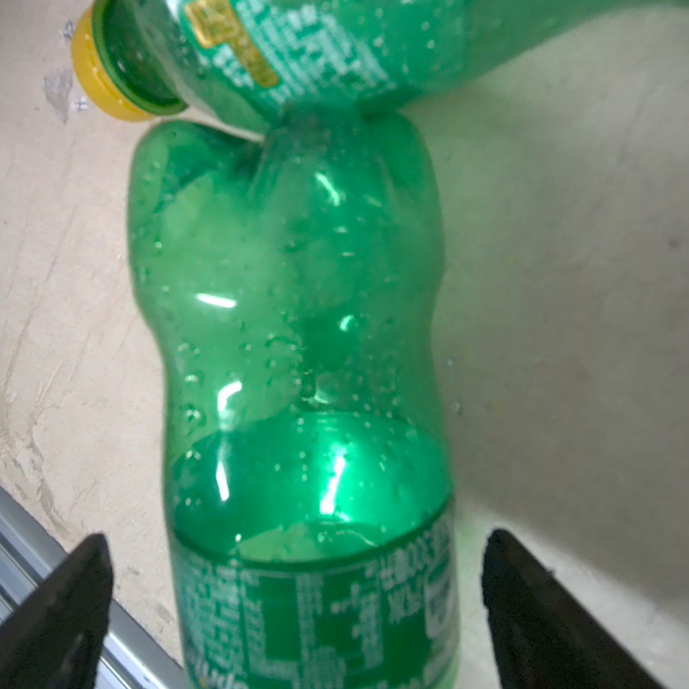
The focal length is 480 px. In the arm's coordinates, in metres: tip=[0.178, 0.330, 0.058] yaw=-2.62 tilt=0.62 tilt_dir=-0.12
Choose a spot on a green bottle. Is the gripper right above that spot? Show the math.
Green bottle: pixel (286, 472)
Going straight down, the gripper lands at: (290, 570)
Error right in the picture ≈ 0.008 m
Error up in the picture ≈ 0.028 m
Picture right, in the arm's axes = (cos(yaw), sin(yaw)) = (cos(-2.62), sin(-2.62)) = (-0.867, -0.498)
Picture up, in the arm's axes = (-sin(yaw), cos(yaw)) = (0.498, -0.867)
Move = error right · picture right + error up · picture up = 0.008 · (-0.867, -0.498) + 0.028 · (0.498, -0.867) = (0.007, -0.028) m
Goal = tip + move = (0.178, 0.330) + (0.007, -0.028) = (0.185, 0.302) m
Distance to move = √(0.007² + (-0.028)²) = 0.029 m
Lined up (within 0.02 m)? 0.029 ≥ 0.02, so no
